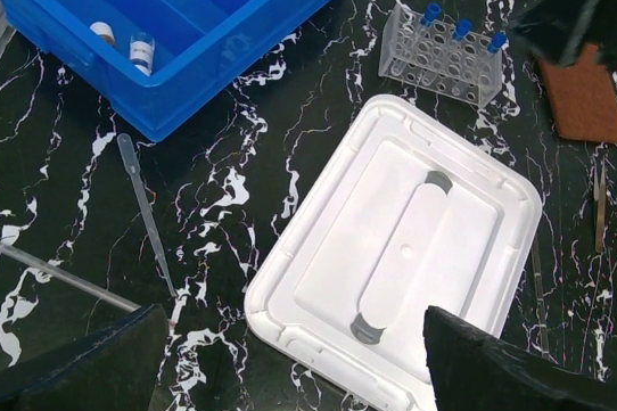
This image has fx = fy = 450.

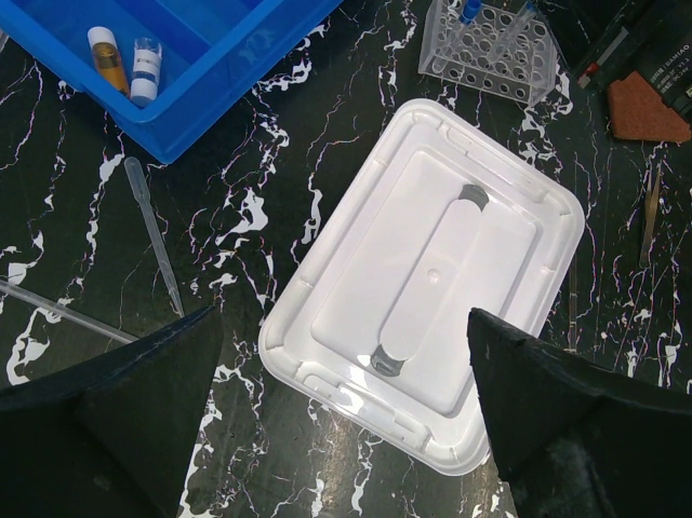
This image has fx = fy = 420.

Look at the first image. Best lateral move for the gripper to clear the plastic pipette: right.
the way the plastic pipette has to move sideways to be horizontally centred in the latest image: right.
